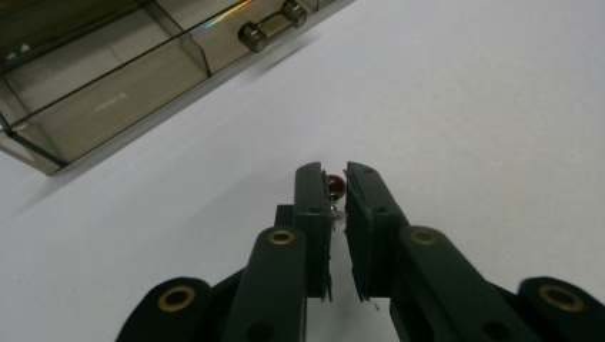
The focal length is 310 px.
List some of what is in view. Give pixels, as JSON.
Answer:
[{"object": "small red bead", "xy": [336, 185]}]

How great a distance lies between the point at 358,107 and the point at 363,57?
0.106 ft

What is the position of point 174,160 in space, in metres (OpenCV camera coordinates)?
(-0.055, -0.005, 0.133)

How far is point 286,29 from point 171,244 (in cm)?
11.0

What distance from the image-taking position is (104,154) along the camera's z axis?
0.13 metres

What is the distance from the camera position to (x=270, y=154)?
13.6 cm

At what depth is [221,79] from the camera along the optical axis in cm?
15.2

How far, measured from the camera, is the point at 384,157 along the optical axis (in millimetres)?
138

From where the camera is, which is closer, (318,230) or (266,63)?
(318,230)

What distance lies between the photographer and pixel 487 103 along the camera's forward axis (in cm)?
15.3

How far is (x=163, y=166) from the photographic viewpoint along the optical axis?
0.432ft

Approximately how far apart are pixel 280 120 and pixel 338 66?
45mm

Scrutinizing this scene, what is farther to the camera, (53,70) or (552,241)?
(53,70)

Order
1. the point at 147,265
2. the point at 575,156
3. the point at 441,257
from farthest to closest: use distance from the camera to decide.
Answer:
1. the point at 575,156
2. the point at 147,265
3. the point at 441,257

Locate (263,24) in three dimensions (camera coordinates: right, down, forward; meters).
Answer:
(-0.018, -0.067, 0.142)

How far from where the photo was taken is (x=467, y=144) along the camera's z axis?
143mm

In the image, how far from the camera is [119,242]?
118 mm

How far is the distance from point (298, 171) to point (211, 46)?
0.08 metres
